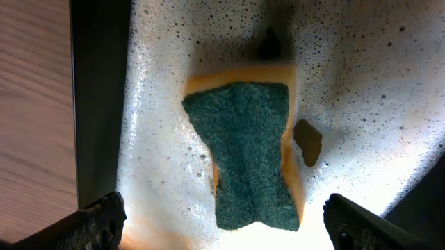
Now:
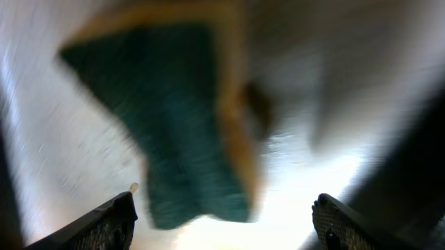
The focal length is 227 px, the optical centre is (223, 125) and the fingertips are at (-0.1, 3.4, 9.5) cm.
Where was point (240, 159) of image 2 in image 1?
[291, 178]
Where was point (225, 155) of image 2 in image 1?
[281, 173]
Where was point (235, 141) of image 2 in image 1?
[288, 164]
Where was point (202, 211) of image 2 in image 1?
[260, 218]
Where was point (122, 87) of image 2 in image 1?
[217, 123]
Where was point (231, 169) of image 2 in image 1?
[286, 185]
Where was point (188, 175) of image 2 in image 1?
[251, 187]
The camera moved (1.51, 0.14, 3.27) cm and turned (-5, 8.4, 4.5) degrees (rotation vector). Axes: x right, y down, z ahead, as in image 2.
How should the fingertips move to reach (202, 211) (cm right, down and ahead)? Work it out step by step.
Match in image 1: (260, 218)
Lens distortion: small
Corrected for the turn = (260, 218) rotated by (5, -8.4, -4.5) degrees = (232, 193)
Shift in x = 232 - 202 = 30 px
Pixels from centre = 232 - 223 = 9 px
Depth = (focal length * move right - pixels from centre * move ahead) / shift = (227 * 1.51 - 9 * 3.27) / 30 = (342.77 - 29.43) / 30 = 313.34 / 30 = 10.4 cm
Right of the camera = (x - centre x) * depth / focal length = (202 - 223) * 10.4 / 227 = -1.0 cm
Down from the camera = (y - centre y) * depth / focal length = (211 - 125) * 10.4 / 227 = 3.9 cm
Offset = (right, down, depth) - fingertips = (-1.0, 3.9, 10.4) - (-0.1, 3.4, 9.5) = (-0.9, 0.5, 0.9) cm
Between the fingers? maybe
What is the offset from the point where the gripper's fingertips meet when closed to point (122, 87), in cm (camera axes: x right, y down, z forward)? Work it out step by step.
Match in image 1: (217, 123)
Lens distortion: small
Corrected for the turn = (217, 123) rotated by (5, -8.4, -4.5) degrees = (182, 105)
Shift in x = 182 - 122 = 60 px
Pixels from centre = 182 - 223 = -41 px
Depth = (focal length * move right - pixels from centre * move ahead) / shift = (227 * 1.51 - (-41) * 3.27) / 60 = (342.77 - (-134.07)) / 60 = 476.84 / 60 = 7.9 cm
Right of the camera = (x - centre x) * depth / focal length = (122 - 223) * 7.9 / 227 = -3.5 cm
Down from the camera = (y - centre y) * depth / focal length = (87 - 125) * 7.9 / 227 = -1.3 cm
Offset = (right, down, depth) - fingertips = (-3.5, -1.3, 7.9) - (-0.1, 3.4, 9.5) = (-3.4, -4.7, -1.6) cm
Between the fingers? no
